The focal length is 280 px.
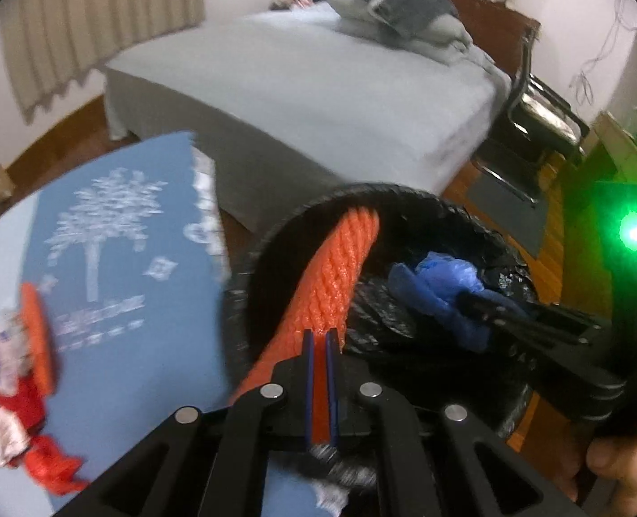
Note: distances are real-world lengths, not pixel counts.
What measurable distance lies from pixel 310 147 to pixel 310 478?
508mm

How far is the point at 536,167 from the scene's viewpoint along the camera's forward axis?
1.404 metres

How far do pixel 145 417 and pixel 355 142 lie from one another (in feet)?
1.737

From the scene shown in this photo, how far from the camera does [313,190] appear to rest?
54.1 cm

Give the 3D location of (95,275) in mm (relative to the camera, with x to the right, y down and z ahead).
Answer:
(-263, 18, 244)

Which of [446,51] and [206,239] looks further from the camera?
[446,51]

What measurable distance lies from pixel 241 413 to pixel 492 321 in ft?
0.479

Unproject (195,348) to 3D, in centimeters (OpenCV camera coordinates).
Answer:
(-11.3, 8.3, 22.5)

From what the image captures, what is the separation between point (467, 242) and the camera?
1.057ft

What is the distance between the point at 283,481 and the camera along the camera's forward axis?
0.568 ft

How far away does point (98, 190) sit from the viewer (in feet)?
1.013

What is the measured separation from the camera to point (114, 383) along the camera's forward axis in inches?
7.48

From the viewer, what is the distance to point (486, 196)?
116.7 cm

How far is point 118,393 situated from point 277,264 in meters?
0.216

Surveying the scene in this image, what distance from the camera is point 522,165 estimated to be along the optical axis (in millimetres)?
1405

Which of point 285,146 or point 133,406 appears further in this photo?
point 285,146

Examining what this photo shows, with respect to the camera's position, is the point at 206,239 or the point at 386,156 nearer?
the point at 206,239

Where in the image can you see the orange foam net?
[333,275]
